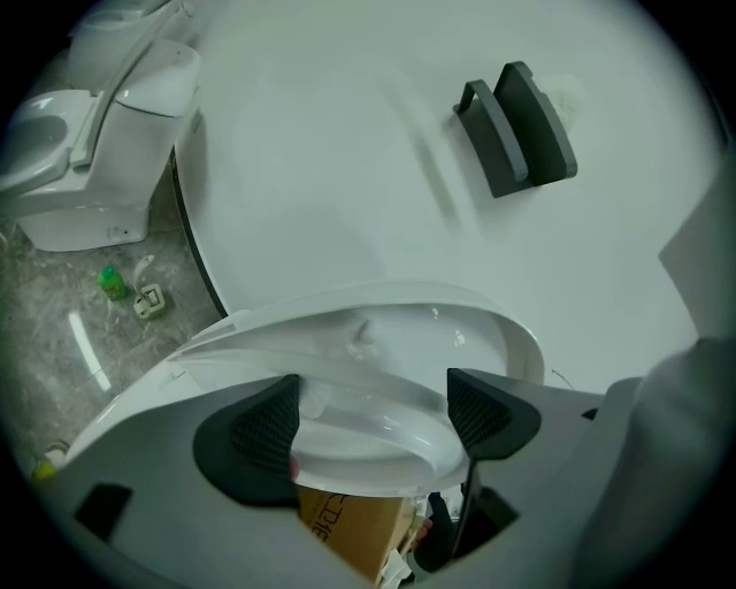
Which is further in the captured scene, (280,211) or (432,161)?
(280,211)

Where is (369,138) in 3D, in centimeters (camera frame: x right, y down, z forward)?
(0.1, -25.8, 23.7)

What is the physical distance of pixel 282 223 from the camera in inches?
14.02

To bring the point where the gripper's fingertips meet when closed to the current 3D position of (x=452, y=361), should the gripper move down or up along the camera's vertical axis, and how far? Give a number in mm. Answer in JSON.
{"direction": "down", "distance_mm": 22}

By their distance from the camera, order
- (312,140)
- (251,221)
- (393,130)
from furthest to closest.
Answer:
(251,221)
(312,140)
(393,130)

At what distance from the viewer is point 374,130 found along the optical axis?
0.751 ft

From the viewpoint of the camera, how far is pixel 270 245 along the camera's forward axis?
390mm

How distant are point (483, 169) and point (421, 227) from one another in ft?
0.443

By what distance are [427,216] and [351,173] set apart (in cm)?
15.3

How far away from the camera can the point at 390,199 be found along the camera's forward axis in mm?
269

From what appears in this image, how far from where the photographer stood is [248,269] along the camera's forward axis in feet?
1.481

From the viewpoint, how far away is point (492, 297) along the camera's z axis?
27.0 cm

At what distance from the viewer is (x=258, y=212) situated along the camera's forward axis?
0.368m

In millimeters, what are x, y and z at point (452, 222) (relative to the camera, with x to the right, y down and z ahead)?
(133, -111, 251)

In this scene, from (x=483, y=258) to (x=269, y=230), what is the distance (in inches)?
17.90

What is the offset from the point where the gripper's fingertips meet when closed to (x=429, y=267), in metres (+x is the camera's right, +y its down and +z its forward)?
(0.097, -0.096, 0.181)

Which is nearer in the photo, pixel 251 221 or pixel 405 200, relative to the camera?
pixel 405 200

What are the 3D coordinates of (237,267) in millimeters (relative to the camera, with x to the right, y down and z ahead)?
(-415, -78, 470)

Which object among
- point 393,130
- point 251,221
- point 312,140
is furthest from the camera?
point 251,221

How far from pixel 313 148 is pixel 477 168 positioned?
293 millimetres

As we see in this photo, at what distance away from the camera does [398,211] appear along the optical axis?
27.2 centimetres

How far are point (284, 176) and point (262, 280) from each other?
0.278 metres

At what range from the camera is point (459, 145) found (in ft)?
0.658

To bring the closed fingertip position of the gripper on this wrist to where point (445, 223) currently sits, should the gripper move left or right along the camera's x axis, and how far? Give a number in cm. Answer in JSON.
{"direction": "right", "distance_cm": 11.5}

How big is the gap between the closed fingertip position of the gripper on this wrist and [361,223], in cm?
26.1

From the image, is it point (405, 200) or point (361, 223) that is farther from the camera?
point (361, 223)

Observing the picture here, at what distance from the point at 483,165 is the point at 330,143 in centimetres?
26.2
